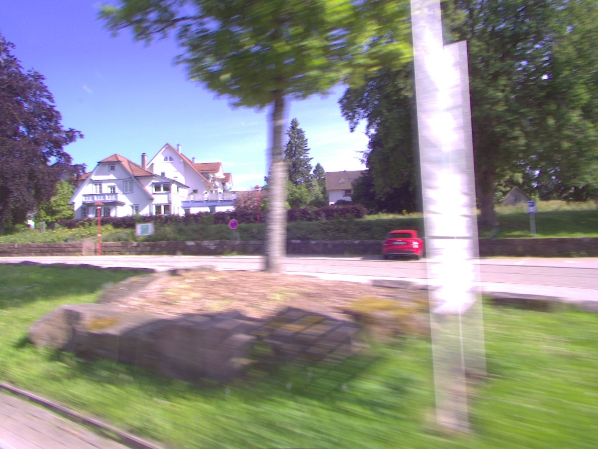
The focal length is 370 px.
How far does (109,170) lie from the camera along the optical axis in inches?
1738

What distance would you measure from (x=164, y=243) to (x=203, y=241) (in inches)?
116

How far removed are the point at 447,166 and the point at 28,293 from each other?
6.89 meters

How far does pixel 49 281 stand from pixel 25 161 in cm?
2785

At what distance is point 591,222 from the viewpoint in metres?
23.6

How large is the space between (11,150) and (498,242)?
116 feet

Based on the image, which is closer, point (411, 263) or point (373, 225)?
point (411, 263)

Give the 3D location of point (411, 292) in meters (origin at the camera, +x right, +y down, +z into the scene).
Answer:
(1.46, 0.84, 4.79)

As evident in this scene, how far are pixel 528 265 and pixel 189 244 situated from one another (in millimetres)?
19441

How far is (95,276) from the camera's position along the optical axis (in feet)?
25.1

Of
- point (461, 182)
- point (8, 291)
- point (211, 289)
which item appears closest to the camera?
point (461, 182)

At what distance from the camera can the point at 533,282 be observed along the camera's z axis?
10076 mm

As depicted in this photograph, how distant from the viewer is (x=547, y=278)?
11.0 meters

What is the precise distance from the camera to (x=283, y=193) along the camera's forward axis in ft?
19.6

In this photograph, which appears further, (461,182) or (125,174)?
(125,174)

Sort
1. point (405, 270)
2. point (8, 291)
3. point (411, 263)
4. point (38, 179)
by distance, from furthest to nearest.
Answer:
1. point (38, 179)
2. point (411, 263)
3. point (405, 270)
4. point (8, 291)

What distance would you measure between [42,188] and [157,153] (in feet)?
101

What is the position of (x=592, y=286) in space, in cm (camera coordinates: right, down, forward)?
(742, 152, 939)

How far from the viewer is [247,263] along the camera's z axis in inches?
643

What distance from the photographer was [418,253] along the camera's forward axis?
17.7 m

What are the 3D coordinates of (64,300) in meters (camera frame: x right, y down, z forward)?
(-3.77, 1.17, 5.78)

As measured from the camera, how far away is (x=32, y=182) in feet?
98.6

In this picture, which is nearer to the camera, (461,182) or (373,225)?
(461,182)
